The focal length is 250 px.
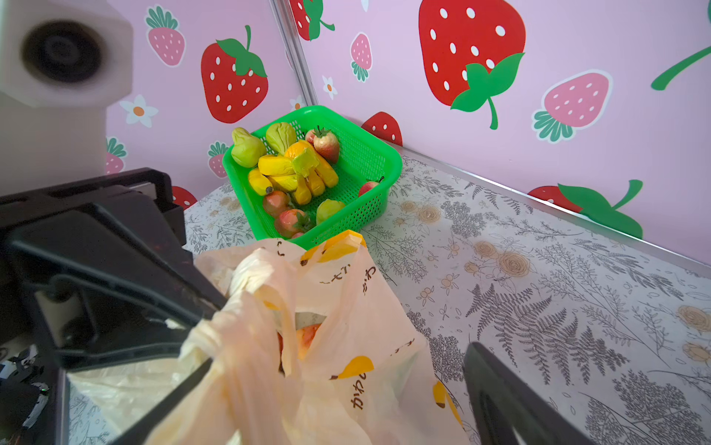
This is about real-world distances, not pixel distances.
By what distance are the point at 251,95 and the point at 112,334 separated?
2.310ft

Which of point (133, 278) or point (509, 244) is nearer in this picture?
point (133, 278)

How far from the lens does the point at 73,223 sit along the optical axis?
0.308 ft

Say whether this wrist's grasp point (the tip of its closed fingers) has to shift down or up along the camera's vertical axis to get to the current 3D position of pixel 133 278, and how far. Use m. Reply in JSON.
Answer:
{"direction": "up", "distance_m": 0.029}

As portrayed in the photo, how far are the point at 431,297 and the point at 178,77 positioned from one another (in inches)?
27.04

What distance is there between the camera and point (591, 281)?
0.321 meters

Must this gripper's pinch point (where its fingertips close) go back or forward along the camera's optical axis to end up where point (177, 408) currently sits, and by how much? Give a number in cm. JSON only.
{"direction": "back", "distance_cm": 3.0}

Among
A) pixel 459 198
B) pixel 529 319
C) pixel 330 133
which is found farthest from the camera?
pixel 330 133

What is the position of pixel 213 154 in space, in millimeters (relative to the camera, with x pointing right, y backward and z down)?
(-379, -682, -160)

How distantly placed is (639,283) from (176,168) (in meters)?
0.894

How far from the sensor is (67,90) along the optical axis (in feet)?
0.278

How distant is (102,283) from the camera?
93mm

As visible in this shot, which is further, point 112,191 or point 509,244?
point 509,244

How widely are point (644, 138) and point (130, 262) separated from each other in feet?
1.630

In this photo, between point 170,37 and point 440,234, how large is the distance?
675mm

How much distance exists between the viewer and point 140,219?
0.109m

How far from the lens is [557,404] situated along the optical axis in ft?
0.838

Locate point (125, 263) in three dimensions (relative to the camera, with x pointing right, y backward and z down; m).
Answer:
(-0.085, -0.094, 0.017)

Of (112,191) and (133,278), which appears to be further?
(112,191)

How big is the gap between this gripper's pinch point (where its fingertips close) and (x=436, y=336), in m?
0.269

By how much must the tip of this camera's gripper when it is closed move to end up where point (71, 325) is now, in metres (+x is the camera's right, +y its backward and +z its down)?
(-0.114, -0.008, -0.009)

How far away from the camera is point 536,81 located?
13.77 inches

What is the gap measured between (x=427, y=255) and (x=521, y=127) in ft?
0.796

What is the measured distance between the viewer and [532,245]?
0.370m

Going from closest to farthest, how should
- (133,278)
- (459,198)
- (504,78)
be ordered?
(133,278) < (504,78) < (459,198)

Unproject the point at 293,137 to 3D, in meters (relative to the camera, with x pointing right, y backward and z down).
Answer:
(-0.136, -0.584, -0.175)

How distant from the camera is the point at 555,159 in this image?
0.385m
